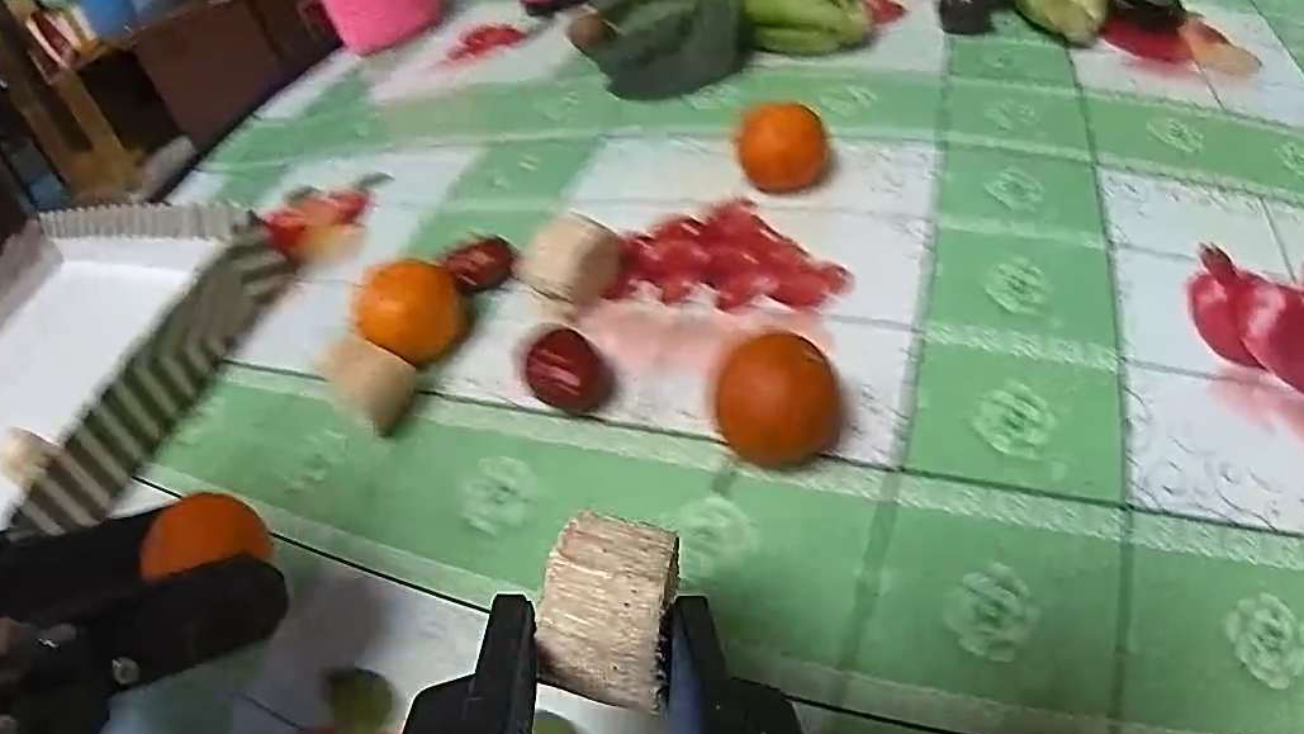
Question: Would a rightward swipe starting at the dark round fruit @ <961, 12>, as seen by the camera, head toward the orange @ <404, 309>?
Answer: No.

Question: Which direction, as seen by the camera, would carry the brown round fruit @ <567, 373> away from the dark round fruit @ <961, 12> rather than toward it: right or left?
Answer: Left.

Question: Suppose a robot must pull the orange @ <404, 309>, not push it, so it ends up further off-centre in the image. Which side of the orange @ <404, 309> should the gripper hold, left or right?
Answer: Left.

